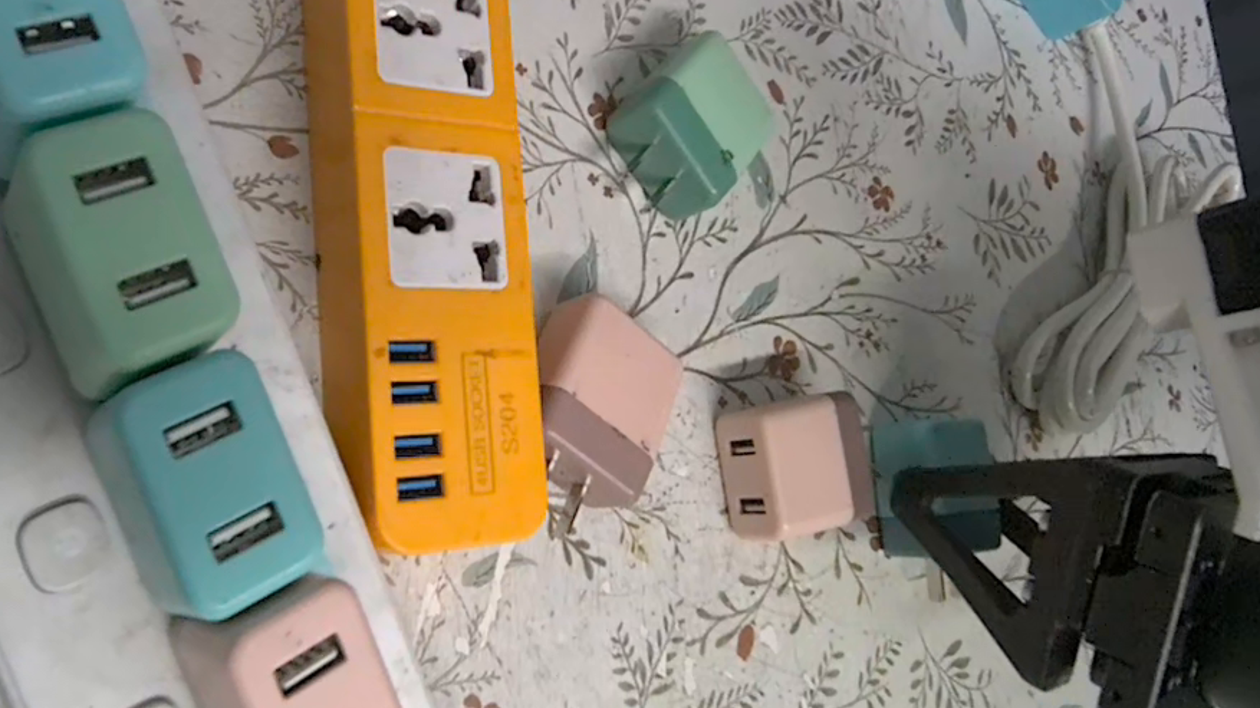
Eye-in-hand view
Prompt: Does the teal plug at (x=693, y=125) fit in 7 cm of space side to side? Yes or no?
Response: Yes

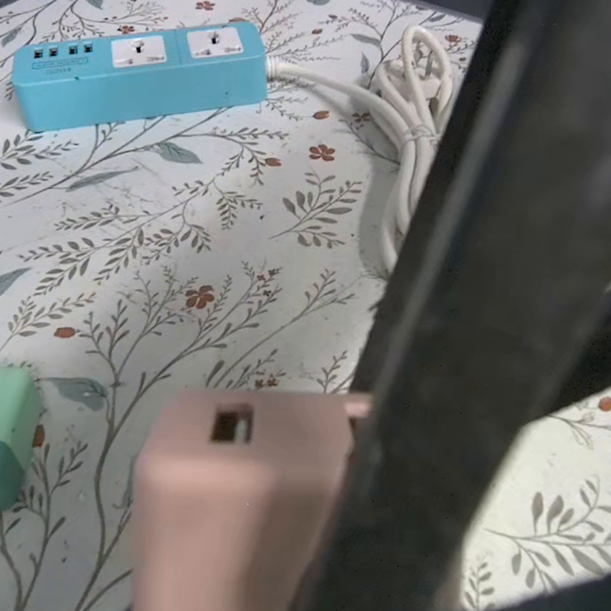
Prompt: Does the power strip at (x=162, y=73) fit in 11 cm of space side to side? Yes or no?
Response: Yes

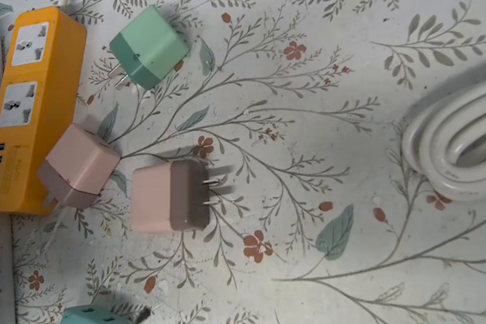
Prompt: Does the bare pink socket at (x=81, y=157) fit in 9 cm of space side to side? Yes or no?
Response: Yes

